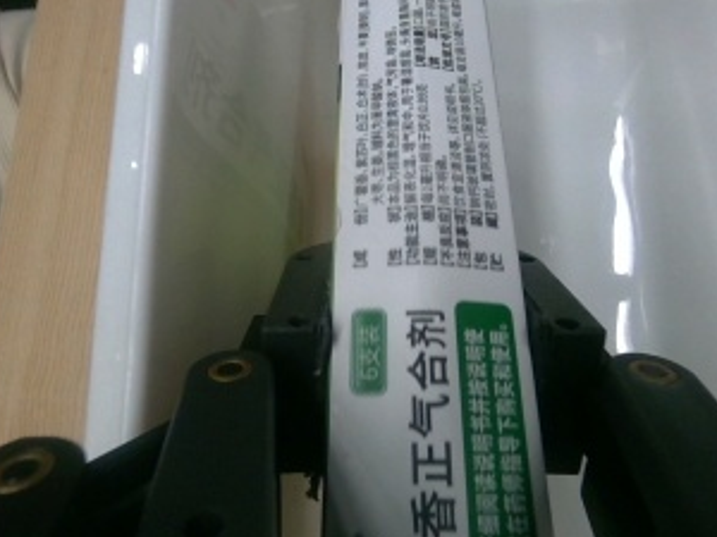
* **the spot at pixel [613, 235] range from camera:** 18.8 centimetres
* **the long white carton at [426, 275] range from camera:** 7.7 centimetres
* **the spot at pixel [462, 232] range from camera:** 8.1 centimetres
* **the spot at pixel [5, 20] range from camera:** 29.5 centimetres
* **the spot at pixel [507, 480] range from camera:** 6.7 centimetres
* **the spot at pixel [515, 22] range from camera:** 20.6 centimetres
